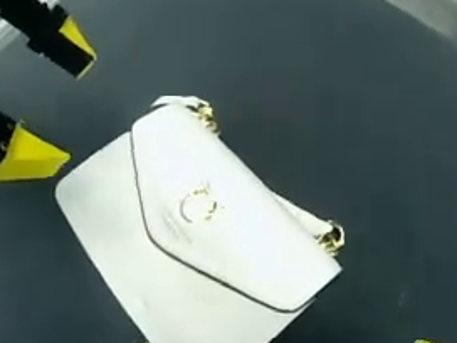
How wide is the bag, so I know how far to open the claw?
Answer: 13.2 centimetres
